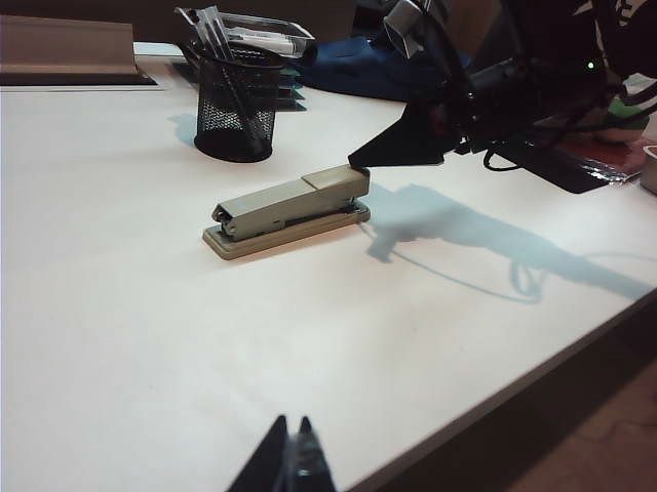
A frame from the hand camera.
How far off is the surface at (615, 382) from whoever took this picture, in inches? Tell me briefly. The range from the camera to the surface at (615, 382) is 43.8 in.
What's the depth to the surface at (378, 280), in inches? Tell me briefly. In camera coordinates, the surface at (378, 280) has a depth of 14.4 in.
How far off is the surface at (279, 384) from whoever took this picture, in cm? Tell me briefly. In camera coordinates, the surface at (279, 384) has a depth of 26.5 cm.
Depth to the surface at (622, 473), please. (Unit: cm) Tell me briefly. Measured from the camera, the surface at (622, 473) is 90.3 cm away.
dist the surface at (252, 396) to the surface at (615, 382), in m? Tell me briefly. The distance of the surface at (252, 396) from the surface at (615, 382) is about 1.137 m.
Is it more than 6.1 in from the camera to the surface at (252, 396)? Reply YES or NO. YES
